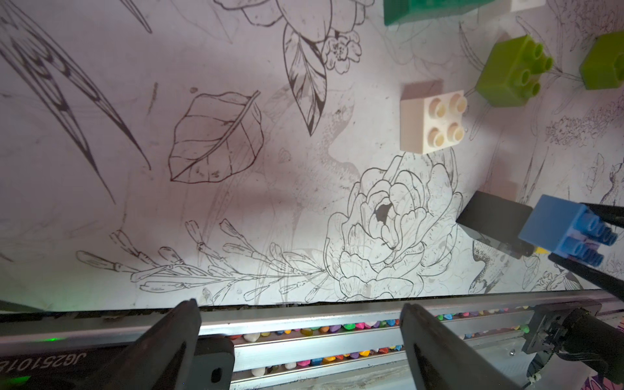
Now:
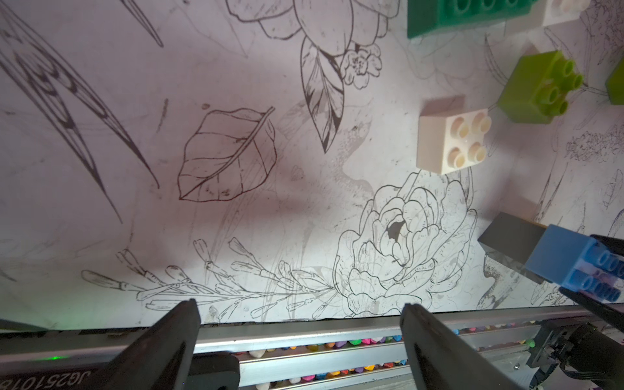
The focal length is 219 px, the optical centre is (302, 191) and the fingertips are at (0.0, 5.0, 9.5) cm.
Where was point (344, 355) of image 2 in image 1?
[338, 340]
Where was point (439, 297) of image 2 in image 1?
[430, 281]
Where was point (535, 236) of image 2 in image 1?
[524, 214]
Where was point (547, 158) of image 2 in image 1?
[527, 142]
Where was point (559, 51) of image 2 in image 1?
[529, 36]
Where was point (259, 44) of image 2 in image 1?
[243, 30]
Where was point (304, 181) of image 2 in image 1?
[291, 163]
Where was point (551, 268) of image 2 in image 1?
[543, 236]
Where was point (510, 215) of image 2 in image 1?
[496, 197]
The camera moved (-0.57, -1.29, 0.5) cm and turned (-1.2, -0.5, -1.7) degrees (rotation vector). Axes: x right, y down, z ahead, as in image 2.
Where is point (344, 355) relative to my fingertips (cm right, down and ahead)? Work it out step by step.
Match in image 1: (338, 340)
Lens distortion: small
Without the rotation = (338, 340) rotated by (1.2, 0.5, 1.7) degrees = (335, 335)
Shift in y = 335 - 355 = -20 px
Pixels from centre = 335 - 191 = 144 px
Depth = (focal length * move down - pixels from centre * move ahead) / shift = (219 * (-1.29) - 144 * 0.5) / (-20) = (-282.51 - 72) / (-20) = -354.51 / (-20) = 17.7 cm
Right of the camera ≈ 3.4 cm
Down from the camera ≈ 12.4 cm
From the fingertips = (right, down, depth) - fingertips = (3.4, 12.4, 17.7) - (0.0, 5.0, 9.5) = (3.4, 7.4, 8.2) cm
Between the fingers? no
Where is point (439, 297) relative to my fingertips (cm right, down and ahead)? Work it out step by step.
Match in image 1: (430, 281)
Lens distortion: small
Without the rotation = (430, 281) rotated by (1.2, 0.5, 1.7) degrees = (429, 280)
Shift in y = 280 - 297 = -17 px
Pixels from centre = 280 - 191 = 89 px
Depth = (focal length * move down - pixels from centre * move ahead) / shift = (219 * (-1.29) - 89 * 0.5) / (-17) = (-282.51 - 44.5) / (-17) = -327.01 / (-17) = 19.2 cm
Right of the camera ≈ 12.0 cm
Down from the camera ≈ 8.8 cm
From the fingertips = (right, down, depth) - fingertips = (12.0, 8.8, 19.2) - (0.0, 5.0, 9.5) = (12.0, 3.8, 9.7) cm
Between the fingers? no
